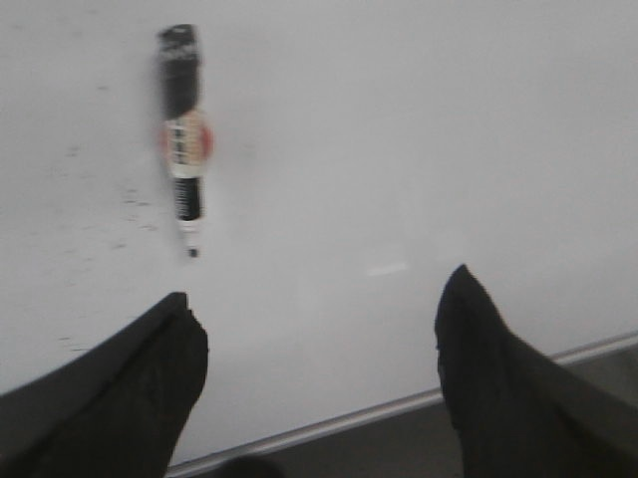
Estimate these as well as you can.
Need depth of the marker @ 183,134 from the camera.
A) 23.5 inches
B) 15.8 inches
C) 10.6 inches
C
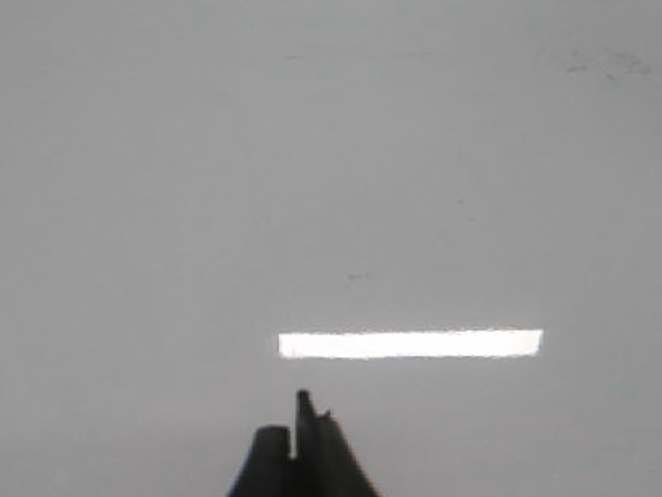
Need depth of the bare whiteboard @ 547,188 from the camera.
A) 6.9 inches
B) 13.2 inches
B
